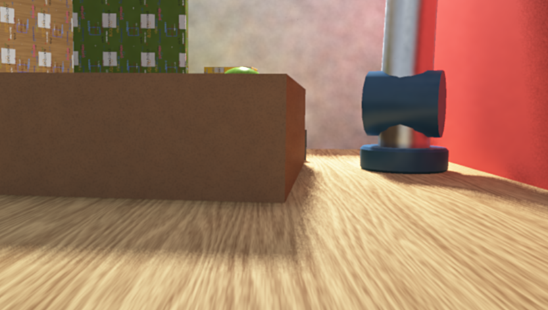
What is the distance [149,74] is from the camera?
0.519 m

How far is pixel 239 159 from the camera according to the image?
517mm

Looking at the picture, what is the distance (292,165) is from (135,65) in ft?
1.582

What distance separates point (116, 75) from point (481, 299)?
38.6cm

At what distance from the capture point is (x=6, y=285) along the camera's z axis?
27.6 centimetres

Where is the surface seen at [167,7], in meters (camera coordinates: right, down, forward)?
(-0.188, -0.259, 0.971)

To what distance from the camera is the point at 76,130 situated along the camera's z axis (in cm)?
53.1

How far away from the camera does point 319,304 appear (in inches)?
10.01

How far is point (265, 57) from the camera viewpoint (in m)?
1.324

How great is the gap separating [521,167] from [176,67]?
58.7 centimetres

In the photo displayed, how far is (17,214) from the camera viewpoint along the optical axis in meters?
0.457

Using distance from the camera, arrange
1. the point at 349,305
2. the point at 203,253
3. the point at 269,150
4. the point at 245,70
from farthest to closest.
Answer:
the point at 245,70, the point at 269,150, the point at 203,253, the point at 349,305

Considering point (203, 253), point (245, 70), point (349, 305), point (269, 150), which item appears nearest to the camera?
point (349, 305)

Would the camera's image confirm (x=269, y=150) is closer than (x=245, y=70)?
Yes

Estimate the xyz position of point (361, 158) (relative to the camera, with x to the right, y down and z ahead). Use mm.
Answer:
(131, 5, 831)

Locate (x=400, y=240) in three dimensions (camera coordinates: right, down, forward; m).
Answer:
(0.088, 0.059, 0.383)

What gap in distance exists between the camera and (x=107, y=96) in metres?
0.525

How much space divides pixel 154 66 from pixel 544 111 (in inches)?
24.90

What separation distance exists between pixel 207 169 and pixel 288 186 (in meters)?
0.091

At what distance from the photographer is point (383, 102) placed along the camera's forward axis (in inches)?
31.27

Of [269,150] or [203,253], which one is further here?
[269,150]

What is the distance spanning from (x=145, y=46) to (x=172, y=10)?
0.079 meters

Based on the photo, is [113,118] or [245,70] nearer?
[113,118]
